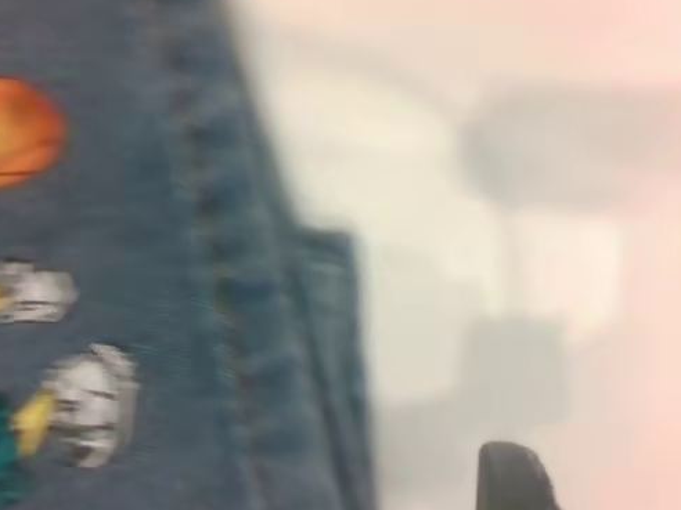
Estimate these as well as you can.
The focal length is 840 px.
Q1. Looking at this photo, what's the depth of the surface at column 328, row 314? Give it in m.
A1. Roughly 0.222 meters.

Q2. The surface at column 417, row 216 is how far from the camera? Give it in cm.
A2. Roughly 22.1 centimeters.

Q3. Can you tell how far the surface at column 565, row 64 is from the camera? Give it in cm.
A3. Roughly 21.9 centimeters.

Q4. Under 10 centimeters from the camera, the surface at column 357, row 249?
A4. Nope.

